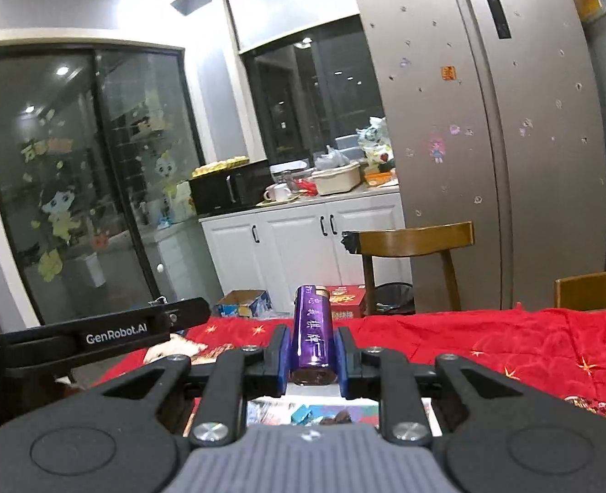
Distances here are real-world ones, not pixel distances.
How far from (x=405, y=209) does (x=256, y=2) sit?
6.188ft

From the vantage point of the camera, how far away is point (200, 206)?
7.274 feet

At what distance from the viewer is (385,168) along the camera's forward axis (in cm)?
183.9

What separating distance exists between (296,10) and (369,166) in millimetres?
1220

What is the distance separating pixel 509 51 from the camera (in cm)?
95.1

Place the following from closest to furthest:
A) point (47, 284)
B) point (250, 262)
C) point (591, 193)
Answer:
point (591, 193) → point (47, 284) → point (250, 262)

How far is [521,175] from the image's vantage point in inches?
43.29

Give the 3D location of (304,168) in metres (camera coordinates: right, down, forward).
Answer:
(0.011, -0.511, 2.212)

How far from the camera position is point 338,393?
0.422 meters

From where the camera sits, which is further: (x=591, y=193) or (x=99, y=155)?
(x=99, y=155)

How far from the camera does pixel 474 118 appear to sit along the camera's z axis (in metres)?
1.106

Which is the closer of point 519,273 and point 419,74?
point 419,74

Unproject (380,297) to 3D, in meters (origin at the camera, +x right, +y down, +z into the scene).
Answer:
(0.414, 0.269, 1.779)

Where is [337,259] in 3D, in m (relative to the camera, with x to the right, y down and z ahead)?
(0.198, 0.071, 1.939)

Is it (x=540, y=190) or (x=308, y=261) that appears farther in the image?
(x=308, y=261)

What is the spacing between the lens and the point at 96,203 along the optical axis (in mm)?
1656

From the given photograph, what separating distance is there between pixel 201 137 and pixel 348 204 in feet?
4.372

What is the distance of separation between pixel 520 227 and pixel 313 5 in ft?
6.112

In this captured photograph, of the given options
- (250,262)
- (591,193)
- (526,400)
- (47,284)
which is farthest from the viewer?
(250,262)

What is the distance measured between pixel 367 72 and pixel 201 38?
131.5 centimetres

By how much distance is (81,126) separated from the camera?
60.95 inches

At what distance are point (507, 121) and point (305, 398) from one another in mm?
1197

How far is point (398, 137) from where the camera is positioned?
1.247 metres
